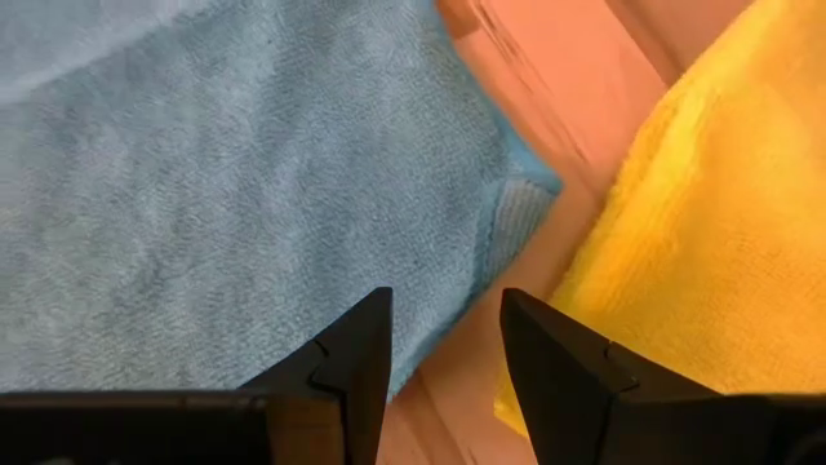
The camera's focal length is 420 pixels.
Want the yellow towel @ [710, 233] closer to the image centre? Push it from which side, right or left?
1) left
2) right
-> 2
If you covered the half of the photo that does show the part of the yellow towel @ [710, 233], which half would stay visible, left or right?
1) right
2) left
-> 2
